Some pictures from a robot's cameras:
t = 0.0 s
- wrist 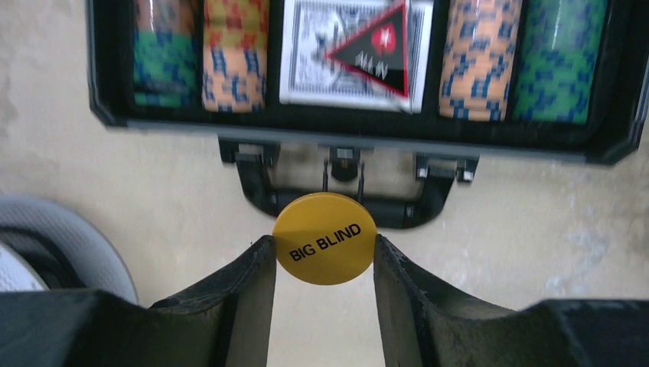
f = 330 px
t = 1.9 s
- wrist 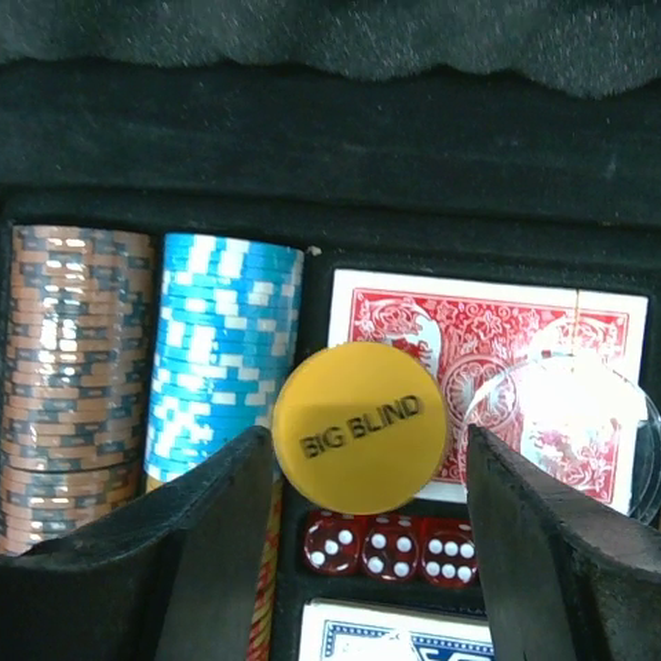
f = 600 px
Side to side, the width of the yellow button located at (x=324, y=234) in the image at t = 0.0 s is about 4.3 centimeters.
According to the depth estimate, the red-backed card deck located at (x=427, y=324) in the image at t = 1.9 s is 17.4 centimeters from the camera.
